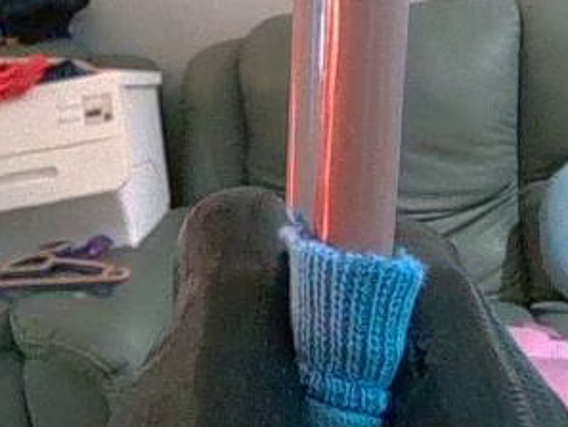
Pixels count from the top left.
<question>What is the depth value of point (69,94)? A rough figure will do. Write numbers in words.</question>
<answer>one thousand two hundred one millimetres</answer>
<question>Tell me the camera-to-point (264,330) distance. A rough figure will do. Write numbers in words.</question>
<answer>sixty-seven millimetres</answer>
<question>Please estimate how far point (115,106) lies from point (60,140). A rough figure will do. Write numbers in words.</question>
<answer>one hundred four millimetres</answer>
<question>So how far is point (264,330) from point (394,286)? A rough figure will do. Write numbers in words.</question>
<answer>twelve millimetres</answer>
